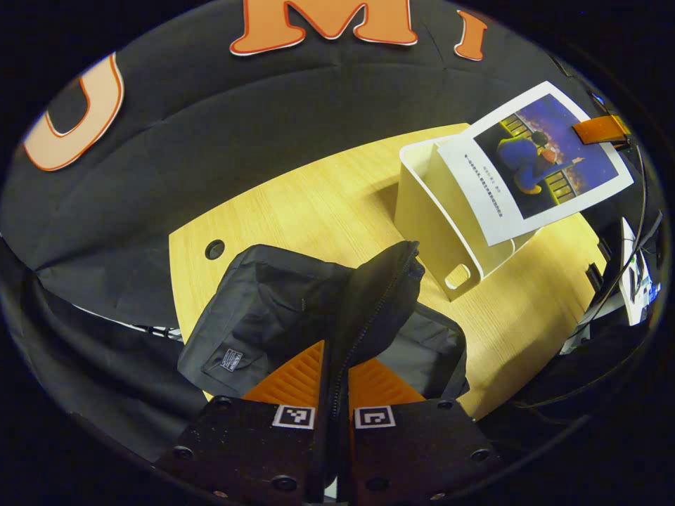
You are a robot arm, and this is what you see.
> Which is closer: the point at column 285, row 254, the point at column 199, row 252?
The point at column 285, row 254
> What's the distance to the point at column 364, row 415 from the camera position? Say it as you would aloud.
Six centimetres
> Which one is more distant from the lens: the point at column 200, row 285 or the point at column 332, row 88?
The point at column 200, row 285
> camera to the point at column 328, row 104 distance pls
Say it as you would aloud.
Forty centimetres
